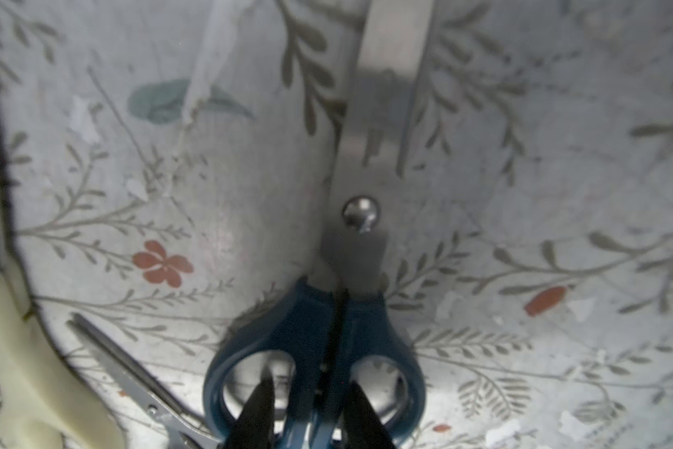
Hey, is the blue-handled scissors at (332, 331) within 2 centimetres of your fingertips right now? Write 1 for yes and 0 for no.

0

